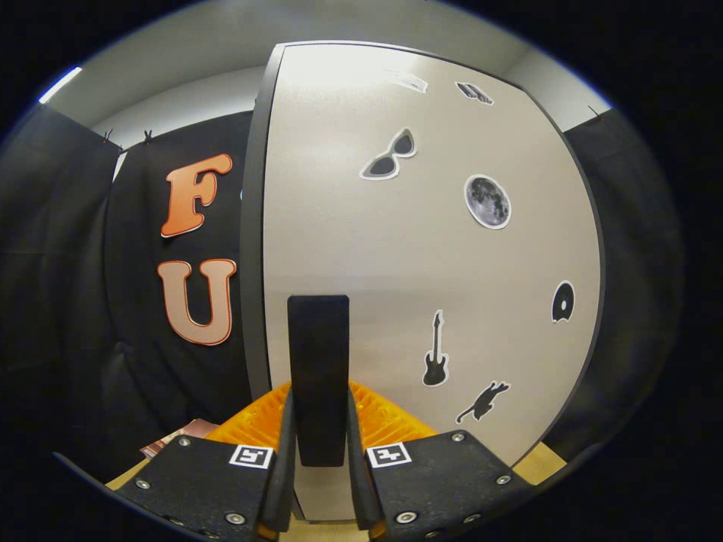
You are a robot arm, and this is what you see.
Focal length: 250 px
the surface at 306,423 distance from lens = 4.2 in
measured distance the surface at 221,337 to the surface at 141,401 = 19.0 in
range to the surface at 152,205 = 23.3 in
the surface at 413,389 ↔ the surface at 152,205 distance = 36.8 in
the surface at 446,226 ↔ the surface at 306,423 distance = 6.3 in
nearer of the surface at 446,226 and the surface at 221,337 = The surface at 446,226
